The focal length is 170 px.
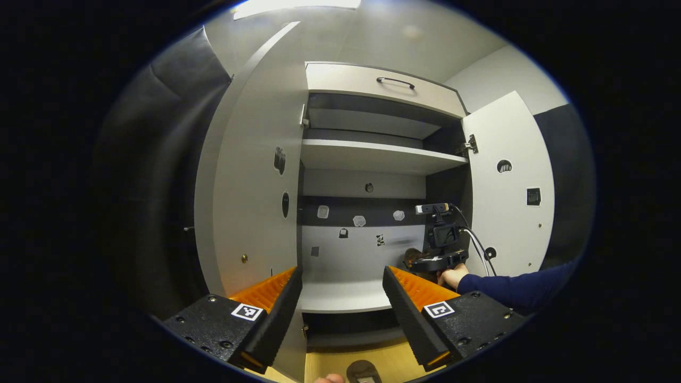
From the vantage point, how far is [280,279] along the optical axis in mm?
117

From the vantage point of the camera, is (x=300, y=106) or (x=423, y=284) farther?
(x=300, y=106)

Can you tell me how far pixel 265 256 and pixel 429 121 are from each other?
0.553 m

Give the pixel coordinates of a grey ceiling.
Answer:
[383, 32]

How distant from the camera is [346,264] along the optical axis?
59.0 cm

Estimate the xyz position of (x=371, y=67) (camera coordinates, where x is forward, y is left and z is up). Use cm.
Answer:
(35.2, -9.0, 41.3)

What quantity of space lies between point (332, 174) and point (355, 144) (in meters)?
0.265

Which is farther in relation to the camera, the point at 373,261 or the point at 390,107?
the point at 373,261

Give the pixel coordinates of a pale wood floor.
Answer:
(340, 359)

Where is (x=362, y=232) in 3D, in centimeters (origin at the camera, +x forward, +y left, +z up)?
(60.4, -8.2, -15.6)

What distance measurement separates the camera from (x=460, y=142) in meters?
0.398

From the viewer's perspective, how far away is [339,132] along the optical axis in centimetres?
62.6

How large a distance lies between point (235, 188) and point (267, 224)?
0.229 ft

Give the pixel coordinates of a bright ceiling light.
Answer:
(298, 4)

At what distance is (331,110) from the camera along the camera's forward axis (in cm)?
44.9

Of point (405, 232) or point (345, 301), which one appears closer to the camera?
point (345, 301)

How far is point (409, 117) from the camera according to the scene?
0.432 m

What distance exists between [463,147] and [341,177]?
1.406 ft

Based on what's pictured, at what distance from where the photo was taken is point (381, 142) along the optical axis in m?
0.631

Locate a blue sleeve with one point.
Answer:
[518,289]

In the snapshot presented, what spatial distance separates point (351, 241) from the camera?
0.599 metres
